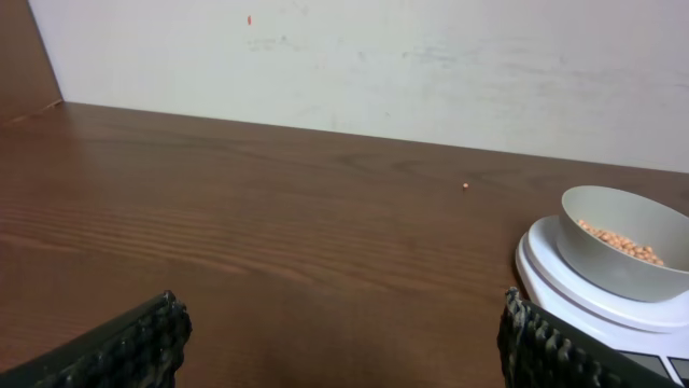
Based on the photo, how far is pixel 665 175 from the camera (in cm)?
59.1

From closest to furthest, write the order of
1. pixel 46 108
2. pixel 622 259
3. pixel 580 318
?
pixel 622 259, pixel 580 318, pixel 46 108

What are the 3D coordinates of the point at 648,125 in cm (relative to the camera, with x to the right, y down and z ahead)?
(49.5, -11.3, 56.8)

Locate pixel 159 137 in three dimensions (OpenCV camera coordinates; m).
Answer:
(-0.289, -0.088, 0.536)

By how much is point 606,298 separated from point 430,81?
0.389m

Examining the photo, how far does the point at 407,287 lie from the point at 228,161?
1.011 ft

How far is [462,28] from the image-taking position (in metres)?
0.512

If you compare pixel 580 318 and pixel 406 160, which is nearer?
pixel 580 318

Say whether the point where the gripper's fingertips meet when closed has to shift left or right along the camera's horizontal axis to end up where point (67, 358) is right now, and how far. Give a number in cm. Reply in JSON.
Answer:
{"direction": "left", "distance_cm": 4.9}

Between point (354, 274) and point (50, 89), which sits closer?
point (354, 274)

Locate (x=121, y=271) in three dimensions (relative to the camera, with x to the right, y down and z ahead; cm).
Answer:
(-20.0, 6.8, 30.7)

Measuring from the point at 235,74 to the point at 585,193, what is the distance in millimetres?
515

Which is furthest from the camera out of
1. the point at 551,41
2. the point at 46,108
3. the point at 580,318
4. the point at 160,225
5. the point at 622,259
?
the point at 46,108

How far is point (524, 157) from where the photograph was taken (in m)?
0.596

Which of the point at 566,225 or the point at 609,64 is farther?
the point at 609,64

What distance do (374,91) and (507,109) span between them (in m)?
0.220

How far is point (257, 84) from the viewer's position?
0.578 m

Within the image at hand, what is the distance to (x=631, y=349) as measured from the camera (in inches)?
10.28

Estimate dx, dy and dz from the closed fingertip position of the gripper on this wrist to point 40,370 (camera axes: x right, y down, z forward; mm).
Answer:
(-50, -4, -37)

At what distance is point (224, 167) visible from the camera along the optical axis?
0.475 m

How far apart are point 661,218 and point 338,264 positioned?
305mm

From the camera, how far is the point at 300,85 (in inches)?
22.58

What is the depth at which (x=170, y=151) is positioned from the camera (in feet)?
1.639

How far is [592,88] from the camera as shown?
0.543 metres

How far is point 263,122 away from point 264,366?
452 millimetres

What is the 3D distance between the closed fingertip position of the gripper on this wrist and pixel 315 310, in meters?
0.207

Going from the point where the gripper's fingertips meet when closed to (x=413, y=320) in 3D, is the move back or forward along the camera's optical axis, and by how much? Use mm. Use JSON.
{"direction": "forward", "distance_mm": 196}
